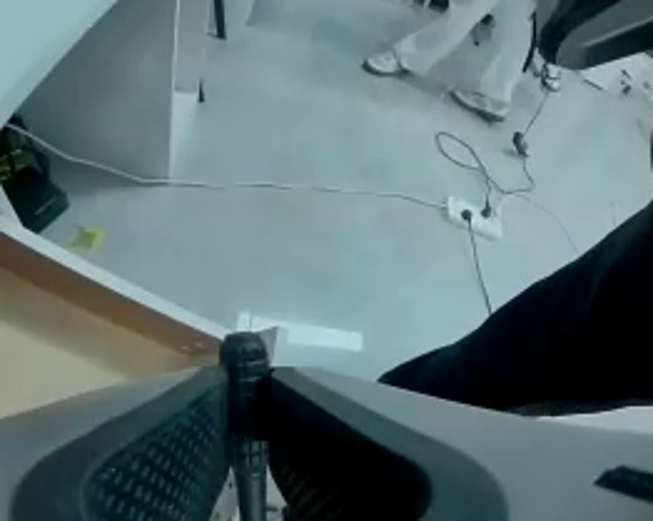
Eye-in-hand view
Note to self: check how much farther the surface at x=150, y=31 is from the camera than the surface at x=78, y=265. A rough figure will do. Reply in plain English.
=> 30 cm, approximately.
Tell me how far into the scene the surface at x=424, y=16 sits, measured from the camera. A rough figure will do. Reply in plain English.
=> Somewhere near 215 cm.
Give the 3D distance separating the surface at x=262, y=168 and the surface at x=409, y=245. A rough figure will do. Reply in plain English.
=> Somewhere around 50 cm.
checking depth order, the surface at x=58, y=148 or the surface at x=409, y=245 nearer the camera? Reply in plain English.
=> The surface at x=58, y=148, it seems.
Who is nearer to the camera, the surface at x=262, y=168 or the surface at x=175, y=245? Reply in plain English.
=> The surface at x=175, y=245 is nearer.
